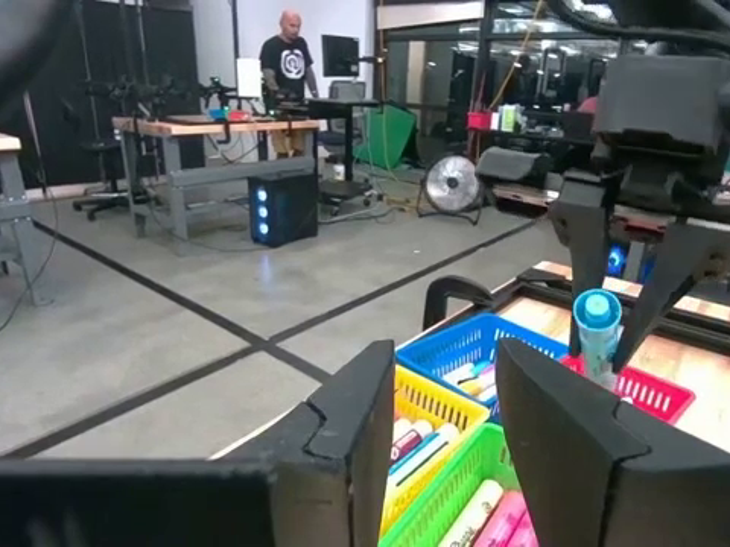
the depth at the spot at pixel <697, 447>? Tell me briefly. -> That's 5.8 cm.
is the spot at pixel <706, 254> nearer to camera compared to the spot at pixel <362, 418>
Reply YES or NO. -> NO
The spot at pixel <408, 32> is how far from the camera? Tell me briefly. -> I'd estimate 525.6 cm.
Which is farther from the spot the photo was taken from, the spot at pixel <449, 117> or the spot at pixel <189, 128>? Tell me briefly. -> The spot at pixel <449, 117>, by depth.
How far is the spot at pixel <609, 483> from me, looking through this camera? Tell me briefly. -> Close to 5.9 cm.
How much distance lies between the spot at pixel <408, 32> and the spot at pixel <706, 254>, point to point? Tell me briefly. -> Roughly 567.1 cm in a straight line.
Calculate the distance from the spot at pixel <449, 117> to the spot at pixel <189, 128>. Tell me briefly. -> Estimated: 299.1 cm.
